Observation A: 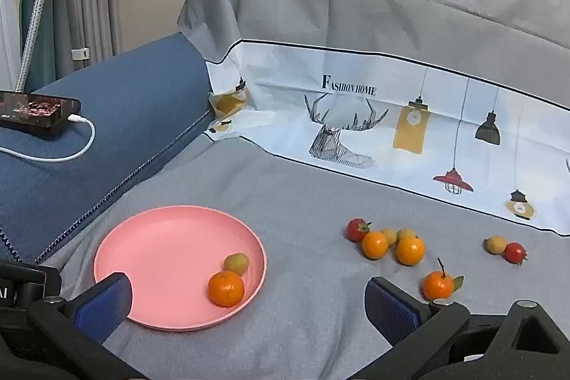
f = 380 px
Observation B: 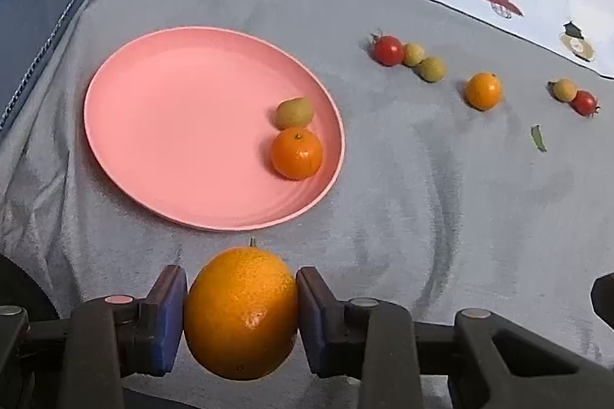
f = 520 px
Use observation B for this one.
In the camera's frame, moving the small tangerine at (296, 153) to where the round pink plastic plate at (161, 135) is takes 3.9 in to the left, 0.6 in up and 0.5 in forward.
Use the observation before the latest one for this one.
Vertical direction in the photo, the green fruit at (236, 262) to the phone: up.
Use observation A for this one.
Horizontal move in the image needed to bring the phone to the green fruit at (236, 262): right.
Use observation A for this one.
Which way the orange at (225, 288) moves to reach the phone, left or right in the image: left.
